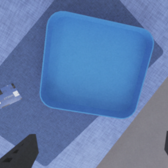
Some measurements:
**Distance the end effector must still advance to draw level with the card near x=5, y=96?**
The card near x=5, y=96: 31.5 centimetres.

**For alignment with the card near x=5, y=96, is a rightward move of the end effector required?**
No.

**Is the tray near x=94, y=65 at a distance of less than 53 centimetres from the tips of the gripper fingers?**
Yes.

